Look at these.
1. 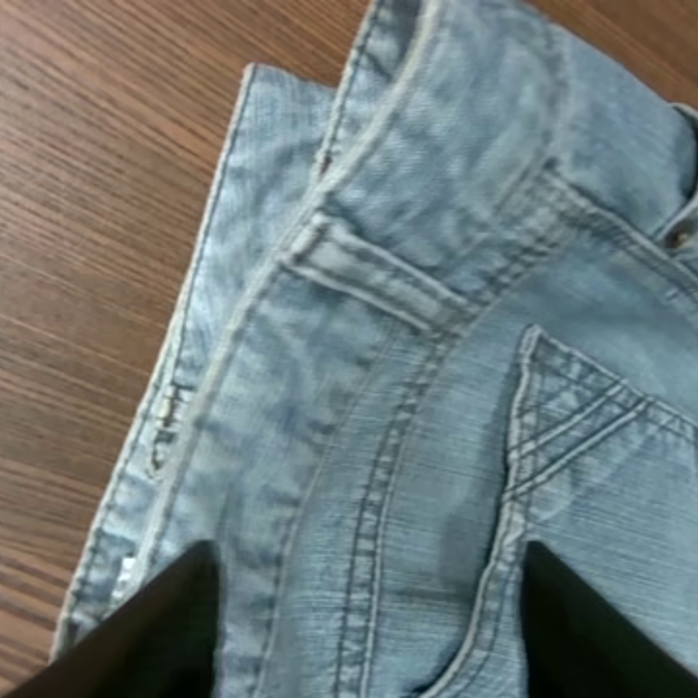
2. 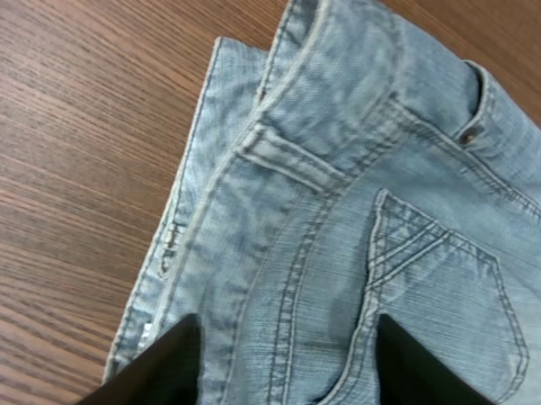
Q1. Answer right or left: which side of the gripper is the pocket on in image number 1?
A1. right

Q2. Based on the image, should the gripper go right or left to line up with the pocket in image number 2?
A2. right

